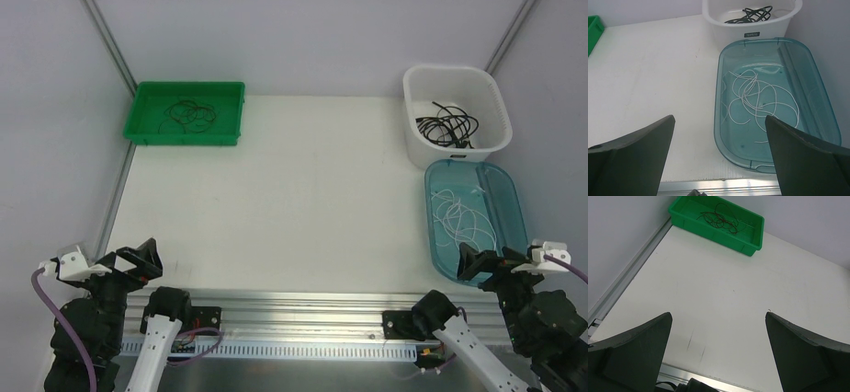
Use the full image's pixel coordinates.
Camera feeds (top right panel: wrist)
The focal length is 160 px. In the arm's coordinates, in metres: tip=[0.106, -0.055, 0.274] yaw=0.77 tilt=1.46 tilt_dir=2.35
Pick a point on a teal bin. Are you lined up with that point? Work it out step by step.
Teal bin: pixel (743, 138)
Where the gripper would land if it went straight down: (730, 158)
Gap right in the image ≈ 0.031 m
Gap up in the image ≈ 0.068 m
Image right, in the arm's axes = (cos(yaw), sin(yaw)) = (cos(0.77), sin(0.77)) = (0.718, 0.696)
Image up, in the arm's axes = (-sin(yaw), cos(yaw)) = (-0.696, 0.718)
Move = gap right · image right + gap up · image up = 0.031 · (0.718, 0.696) + 0.068 · (-0.696, 0.718) = (-0.025, 0.070) m
New position = tip + move = (0.106, -0.055) + (-0.025, 0.070) = (0.081, 0.015) m
Length of the move = √((-0.025)² + 0.070²) = 0.074 m
Lined up (within 0.02 m)? 0.074 ≥ 0.02, so no
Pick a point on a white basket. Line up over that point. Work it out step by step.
White basket: pixel (768, 30)
Where the gripper would land if it went straight down: (730, 158)
Gap right in the image ≈ 0.124 m
Gap up in the image ≈ 0.345 m
Image right, in the arm's axes = (cos(yaw), sin(yaw)) = (cos(0.77), sin(0.77)) = (0.718, 0.696)
Image up, in the arm's axes = (-sin(yaw), cos(yaw)) = (-0.696, 0.718)
Move = gap right · image right + gap up · image up = 0.124 · (0.718, 0.696) + 0.345 · (-0.696, 0.718) = (-0.151, 0.334) m
New position = tip + move = (0.106, -0.055) + (-0.151, 0.334) = (-0.045, 0.279) m
Length of the move = √((-0.151)² + 0.334²) = 0.367 m
Lined up before the move (within 0.02 m)? 0.367 ≥ 0.02, so no
